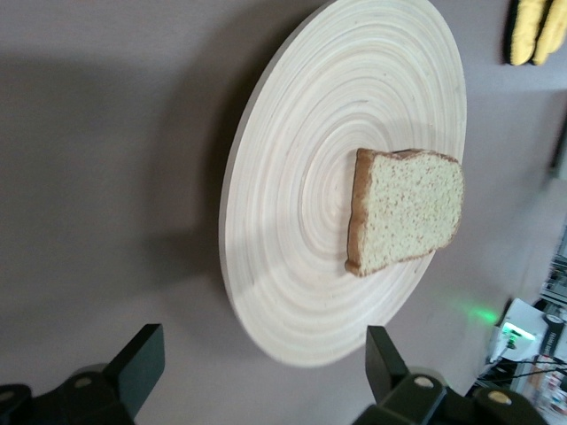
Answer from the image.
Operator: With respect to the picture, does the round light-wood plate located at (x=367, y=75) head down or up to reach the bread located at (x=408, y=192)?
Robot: down
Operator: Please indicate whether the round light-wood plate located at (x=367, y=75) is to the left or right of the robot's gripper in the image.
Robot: right
